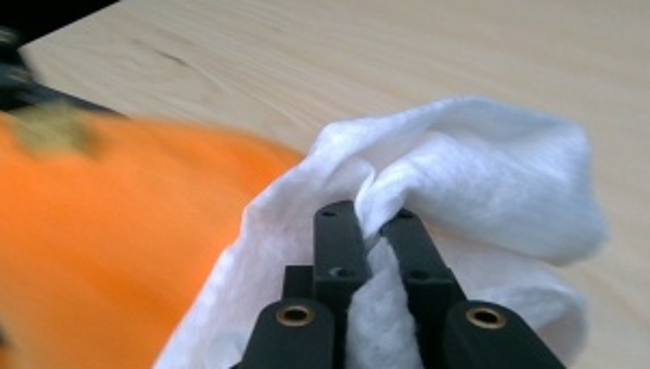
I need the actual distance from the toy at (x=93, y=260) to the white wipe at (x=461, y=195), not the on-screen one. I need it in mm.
85 mm
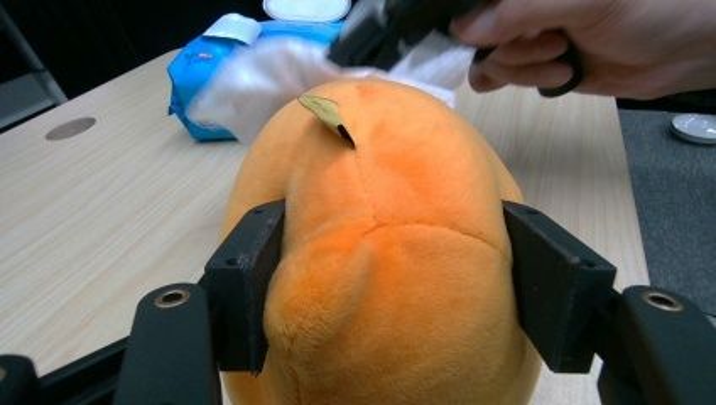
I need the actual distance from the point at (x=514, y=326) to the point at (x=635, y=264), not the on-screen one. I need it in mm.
145 mm
